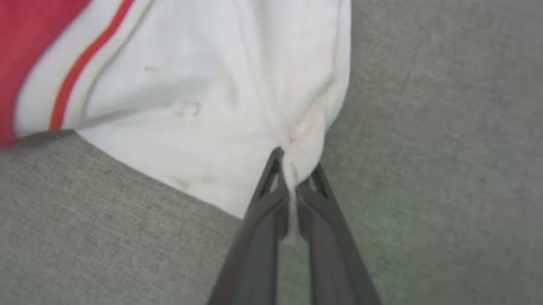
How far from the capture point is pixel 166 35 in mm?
113

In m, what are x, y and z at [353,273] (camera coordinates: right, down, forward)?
(0.018, 0.026, 0.061)

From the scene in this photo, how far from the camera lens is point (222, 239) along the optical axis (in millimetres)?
115

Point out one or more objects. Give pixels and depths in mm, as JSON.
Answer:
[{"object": "garment", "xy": [208, 77], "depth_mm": 112}]

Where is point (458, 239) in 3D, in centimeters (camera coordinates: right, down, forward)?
(7.7, 3.6, 11.3)

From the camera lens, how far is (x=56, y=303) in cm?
12.0

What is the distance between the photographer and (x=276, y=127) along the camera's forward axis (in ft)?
0.355

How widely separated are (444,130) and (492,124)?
2.2 centimetres

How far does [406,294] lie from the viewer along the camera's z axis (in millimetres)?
113

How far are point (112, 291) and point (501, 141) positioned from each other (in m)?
0.173

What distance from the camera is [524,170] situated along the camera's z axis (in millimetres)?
113

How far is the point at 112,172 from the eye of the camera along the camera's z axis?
0.384ft

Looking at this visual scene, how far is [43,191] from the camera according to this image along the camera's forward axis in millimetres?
119

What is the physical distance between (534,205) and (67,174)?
195 millimetres

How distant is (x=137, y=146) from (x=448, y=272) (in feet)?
0.446
